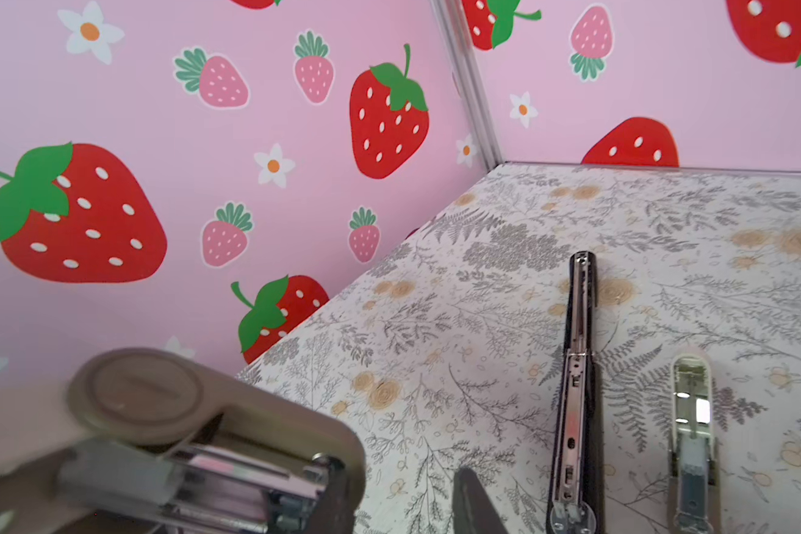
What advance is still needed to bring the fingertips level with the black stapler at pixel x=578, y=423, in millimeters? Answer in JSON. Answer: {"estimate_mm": 161}
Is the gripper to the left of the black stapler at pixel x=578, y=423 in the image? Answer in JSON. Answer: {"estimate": true}
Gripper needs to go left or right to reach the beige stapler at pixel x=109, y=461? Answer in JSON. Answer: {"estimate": "left"}
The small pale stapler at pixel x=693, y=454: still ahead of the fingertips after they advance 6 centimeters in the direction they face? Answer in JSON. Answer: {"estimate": true}
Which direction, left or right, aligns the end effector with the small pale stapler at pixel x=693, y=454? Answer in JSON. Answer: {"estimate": "right"}
